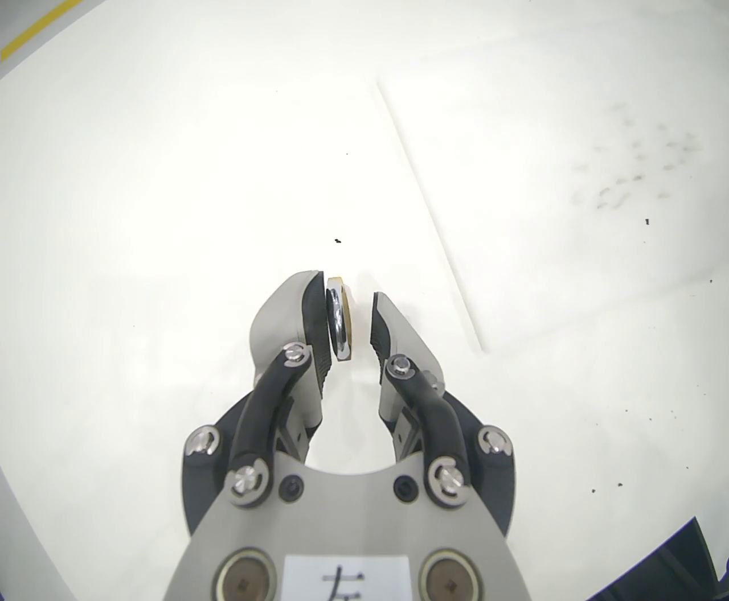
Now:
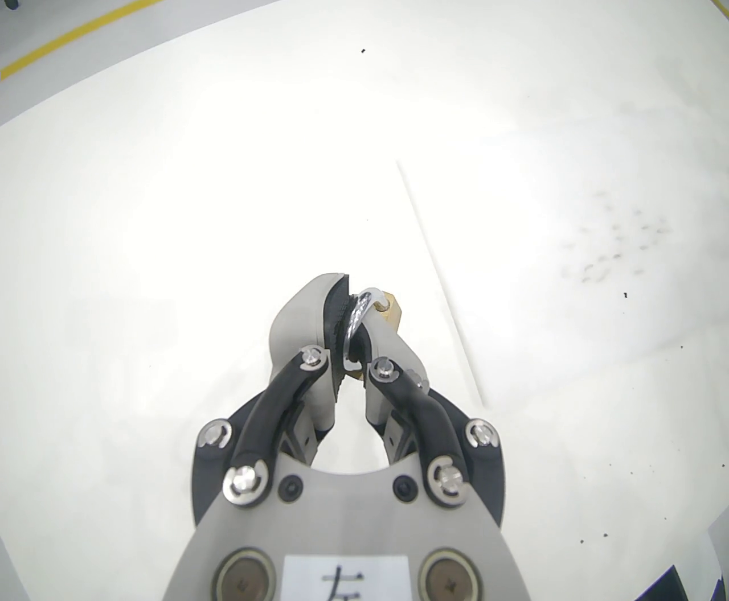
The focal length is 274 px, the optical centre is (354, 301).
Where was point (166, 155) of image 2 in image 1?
[127, 105]
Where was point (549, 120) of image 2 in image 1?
[554, 24]
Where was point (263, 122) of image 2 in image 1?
[225, 55]
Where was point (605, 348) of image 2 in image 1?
[623, 283]
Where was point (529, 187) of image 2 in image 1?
[533, 101]
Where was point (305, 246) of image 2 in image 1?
[279, 188]
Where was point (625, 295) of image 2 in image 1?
[647, 221]
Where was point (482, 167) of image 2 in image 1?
[476, 81]
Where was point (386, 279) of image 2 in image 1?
[369, 218]
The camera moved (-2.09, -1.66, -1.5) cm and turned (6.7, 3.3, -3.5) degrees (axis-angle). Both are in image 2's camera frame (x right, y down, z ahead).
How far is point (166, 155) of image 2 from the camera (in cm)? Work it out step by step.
In image 1: (127, 105)
Lens distortion: too large to triangulate
Estimated depth: about 20.5 cm
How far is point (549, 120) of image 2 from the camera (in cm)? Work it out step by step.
In image 1: (554, 24)
Lens distortion: too large to triangulate
Estimated depth: about 22.7 cm
